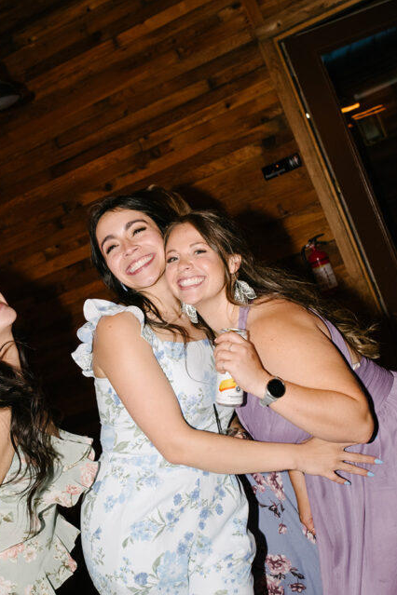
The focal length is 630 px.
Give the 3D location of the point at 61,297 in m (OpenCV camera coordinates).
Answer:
(-1.08, 0.00, 4.94)

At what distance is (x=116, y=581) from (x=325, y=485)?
2.06 ft

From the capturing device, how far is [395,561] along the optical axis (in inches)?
61.6

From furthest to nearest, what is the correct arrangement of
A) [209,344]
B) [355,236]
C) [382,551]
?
[355,236] > [209,344] > [382,551]

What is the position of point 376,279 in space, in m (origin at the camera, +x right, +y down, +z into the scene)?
(1.18, -0.11, 4.35)

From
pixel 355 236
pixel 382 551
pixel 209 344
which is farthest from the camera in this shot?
pixel 355 236

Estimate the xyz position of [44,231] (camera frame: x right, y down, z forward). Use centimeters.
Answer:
(-121, -51, 494)

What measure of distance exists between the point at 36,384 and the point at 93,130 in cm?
328

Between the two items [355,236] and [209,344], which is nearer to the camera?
[209,344]

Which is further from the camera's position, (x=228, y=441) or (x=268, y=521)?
(x=268, y=521)

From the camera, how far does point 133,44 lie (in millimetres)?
4634

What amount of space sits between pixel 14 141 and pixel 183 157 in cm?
140

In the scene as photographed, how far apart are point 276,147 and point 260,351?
2995mm

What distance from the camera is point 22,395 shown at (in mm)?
1725

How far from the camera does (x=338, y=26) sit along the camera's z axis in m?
4.37

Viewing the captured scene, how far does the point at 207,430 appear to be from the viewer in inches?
72.5

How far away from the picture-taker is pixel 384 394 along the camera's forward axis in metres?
1.71

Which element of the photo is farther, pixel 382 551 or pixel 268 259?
pixel 268 259

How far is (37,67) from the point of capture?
486 centimetres

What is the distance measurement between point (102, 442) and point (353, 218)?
119 inches

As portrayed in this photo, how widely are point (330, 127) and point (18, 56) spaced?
239 centimetres

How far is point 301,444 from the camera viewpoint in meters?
1.65

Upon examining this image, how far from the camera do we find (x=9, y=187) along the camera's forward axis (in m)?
5.01
